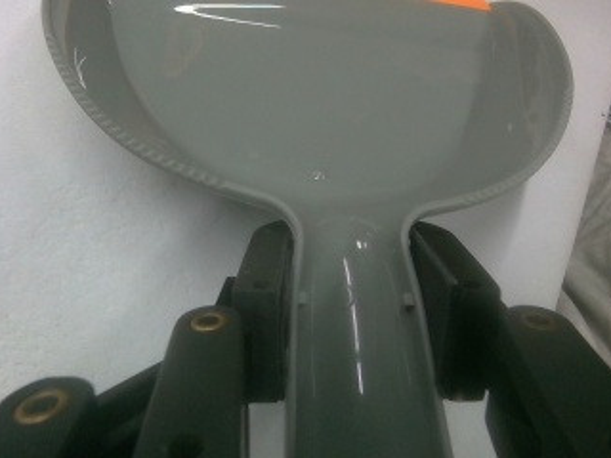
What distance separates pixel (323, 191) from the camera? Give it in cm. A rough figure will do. ~13 centimetres.
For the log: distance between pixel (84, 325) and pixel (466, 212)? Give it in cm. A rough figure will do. ~14 centimetres.
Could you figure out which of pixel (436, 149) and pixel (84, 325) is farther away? Pixel (436, 149).
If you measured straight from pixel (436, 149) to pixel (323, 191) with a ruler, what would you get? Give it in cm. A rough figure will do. ~5 centimetres.
